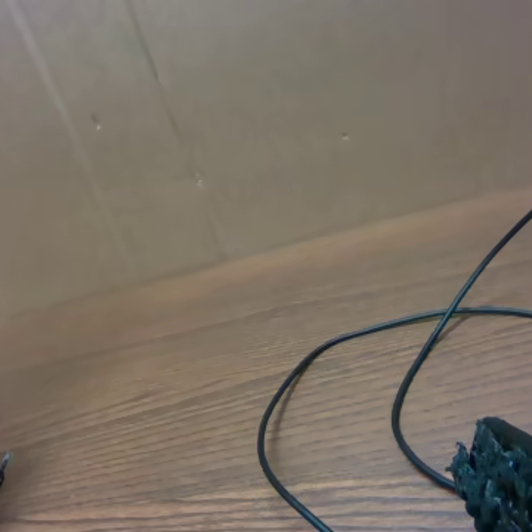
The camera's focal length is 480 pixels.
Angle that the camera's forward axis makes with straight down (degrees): 65 deg
